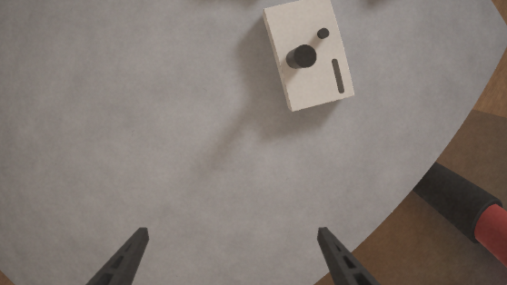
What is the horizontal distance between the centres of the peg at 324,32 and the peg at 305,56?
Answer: Roughly 40 mm
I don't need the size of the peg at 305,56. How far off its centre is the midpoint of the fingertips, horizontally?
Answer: Roughly 115 mm
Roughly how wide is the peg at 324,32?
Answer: Roughly 11 mm
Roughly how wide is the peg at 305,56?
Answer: Roughly 20 mm
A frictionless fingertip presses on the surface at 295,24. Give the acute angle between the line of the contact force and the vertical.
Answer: Roughly 0 deg
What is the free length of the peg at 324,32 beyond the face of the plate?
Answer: Roughly 10 mm
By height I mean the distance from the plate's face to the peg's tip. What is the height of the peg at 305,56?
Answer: Roughly 53 mm
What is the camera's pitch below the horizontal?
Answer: Roughly 76 deg
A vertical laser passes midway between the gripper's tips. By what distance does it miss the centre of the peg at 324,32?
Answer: Roughly 154 mm
